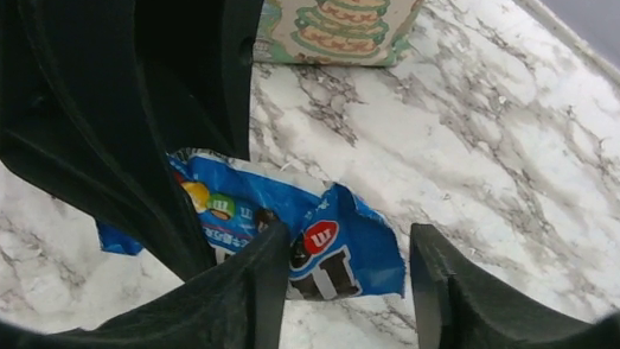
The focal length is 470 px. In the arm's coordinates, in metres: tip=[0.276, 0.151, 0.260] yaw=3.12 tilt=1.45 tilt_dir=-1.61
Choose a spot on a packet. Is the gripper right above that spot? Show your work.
Packet: at (343, 252)
Going straight down, the gripper lands at: (349, 231)
Offset right in the picture ≈ -0.002 m
Offset up in the picture ≈ -0.005 m
Picture right, in the arm's axes = (cos(yaw), sin(yaw)) = (cos(3.12), sin(3.12)) = (-1.000, 0.022)
Picture up, in the arm's axes = (-sin(yaw), cos(yaw)) = (-0.022, -1.000)
Move = offset right · picture right + offset up · picture up = -0.002 · (-1.000, 0.022) + (-0.005) · (-0.022, -1.000) = (0.002, 0.005) m
New position = tip + move = (0.276, 0.151) + (0.002, 0.005) = (0.278, 0.156) m
Length of the move = √(0.002² + 0.005²) = 0.005 m
Lined up (within 0.02 m)? 0.005 < 0.02, so yes
